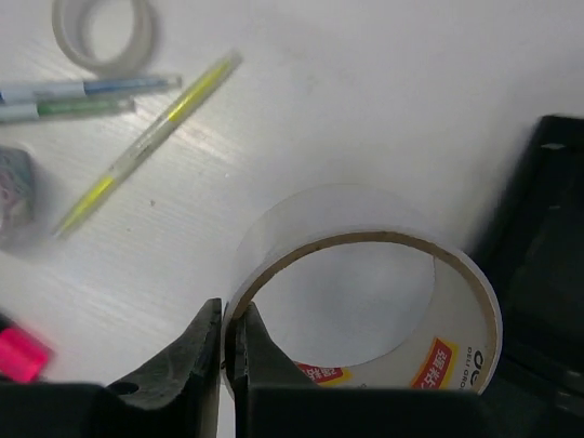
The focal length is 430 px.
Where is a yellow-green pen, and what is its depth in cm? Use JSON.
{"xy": [212, 78], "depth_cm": 24.4}
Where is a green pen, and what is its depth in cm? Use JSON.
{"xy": [5, 114], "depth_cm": 25.0}
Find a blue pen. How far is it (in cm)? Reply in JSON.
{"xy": [54, 91], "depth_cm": 24.7}
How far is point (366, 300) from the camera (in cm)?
26.9
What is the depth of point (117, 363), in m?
0.282
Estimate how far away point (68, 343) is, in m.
0.280
